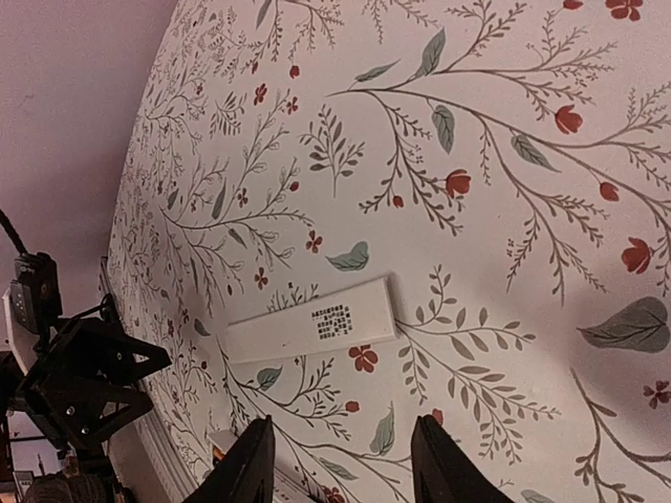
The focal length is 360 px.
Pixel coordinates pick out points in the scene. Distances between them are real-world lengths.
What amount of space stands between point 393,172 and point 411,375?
94 mm

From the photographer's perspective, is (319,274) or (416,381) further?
(319,274)

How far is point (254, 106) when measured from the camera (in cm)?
25.0

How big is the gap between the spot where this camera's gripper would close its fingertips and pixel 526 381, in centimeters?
7.5

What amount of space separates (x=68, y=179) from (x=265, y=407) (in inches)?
22.55

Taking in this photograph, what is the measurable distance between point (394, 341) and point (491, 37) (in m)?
0.145

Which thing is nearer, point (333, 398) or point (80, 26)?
point (333, 398)

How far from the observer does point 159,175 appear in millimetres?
386

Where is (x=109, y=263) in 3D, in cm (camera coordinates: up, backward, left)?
(-2.6, -57.1, 42.1)

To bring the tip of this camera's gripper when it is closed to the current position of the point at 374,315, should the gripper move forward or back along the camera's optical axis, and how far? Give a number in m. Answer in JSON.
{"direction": "forward", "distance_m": 0.070}

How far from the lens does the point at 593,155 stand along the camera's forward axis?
0.103 m

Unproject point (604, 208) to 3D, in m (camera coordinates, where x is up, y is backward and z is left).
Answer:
(0.015, -0.101, -0.094)

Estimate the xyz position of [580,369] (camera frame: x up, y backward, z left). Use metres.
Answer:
(-0.043, -0.103, -0.087)

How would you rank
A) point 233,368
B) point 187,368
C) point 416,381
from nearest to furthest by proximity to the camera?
point 416,381
point 233,368
point 187,368

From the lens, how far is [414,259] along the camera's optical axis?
0.155 meters

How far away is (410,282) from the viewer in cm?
15.6

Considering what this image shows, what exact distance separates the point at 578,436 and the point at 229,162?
28.0cm

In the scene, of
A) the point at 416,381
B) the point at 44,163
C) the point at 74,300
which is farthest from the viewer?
the point at 74,300

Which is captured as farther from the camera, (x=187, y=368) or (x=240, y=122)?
(x=187, y=368)

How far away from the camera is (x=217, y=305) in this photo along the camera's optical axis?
27.2 cm

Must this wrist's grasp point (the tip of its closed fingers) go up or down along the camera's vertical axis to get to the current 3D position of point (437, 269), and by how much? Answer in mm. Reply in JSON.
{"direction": "up", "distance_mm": 44}

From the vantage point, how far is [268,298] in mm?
225

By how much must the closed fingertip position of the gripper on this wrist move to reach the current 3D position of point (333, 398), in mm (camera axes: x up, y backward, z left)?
(-28, -90, 3)

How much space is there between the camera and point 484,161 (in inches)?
5.26

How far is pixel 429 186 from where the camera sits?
0.151 m

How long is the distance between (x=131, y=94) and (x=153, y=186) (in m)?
0.256

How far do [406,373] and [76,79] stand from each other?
2.121ft
